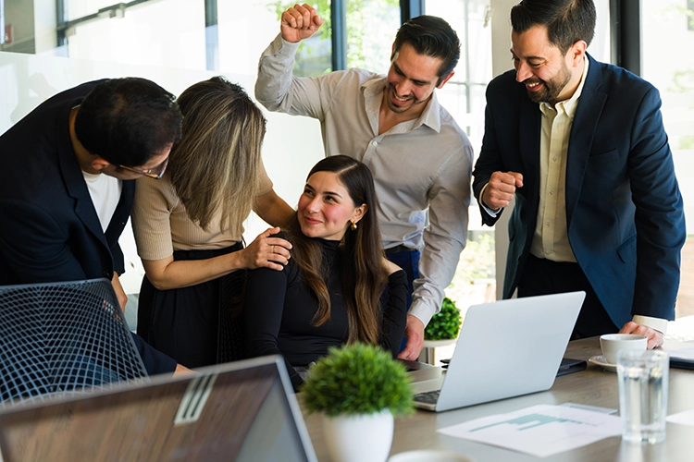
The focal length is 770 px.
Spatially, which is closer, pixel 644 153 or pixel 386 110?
pixel 644 153

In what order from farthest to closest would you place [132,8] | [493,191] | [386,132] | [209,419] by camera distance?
[132,8] → [386,132] → [493,191] → [209,419]

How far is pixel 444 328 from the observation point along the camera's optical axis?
3.74 metres

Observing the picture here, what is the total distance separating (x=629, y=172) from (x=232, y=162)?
1150 millimetres

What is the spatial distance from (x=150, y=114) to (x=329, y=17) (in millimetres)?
2595

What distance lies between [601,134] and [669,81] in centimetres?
173

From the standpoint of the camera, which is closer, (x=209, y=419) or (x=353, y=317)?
(x=209, y=419)

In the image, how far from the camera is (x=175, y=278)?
219cm

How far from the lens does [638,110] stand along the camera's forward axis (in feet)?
7.20

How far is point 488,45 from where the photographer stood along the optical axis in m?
4.37

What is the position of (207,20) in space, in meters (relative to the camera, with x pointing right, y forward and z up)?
(-0.66, 3.61, 0.99)

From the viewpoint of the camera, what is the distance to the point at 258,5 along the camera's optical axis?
378 centimetres

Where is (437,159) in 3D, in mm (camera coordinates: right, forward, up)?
(308, 2617, 245)

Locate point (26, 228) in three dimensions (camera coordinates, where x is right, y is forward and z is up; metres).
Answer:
(-0.75, 1.79, 0.01)

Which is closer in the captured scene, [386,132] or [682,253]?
[386,132]

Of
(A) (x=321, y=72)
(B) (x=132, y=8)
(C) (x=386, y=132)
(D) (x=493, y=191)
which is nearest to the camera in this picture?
(D) (x=493, y=191)

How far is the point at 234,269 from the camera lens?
7.17 feet

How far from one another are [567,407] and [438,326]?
232cm

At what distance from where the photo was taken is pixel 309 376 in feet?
3.58

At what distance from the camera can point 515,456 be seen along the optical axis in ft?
3.73

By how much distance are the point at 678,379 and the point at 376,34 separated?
303 centimetres

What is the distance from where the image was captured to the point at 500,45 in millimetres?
3857

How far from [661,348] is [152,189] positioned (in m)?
1.41
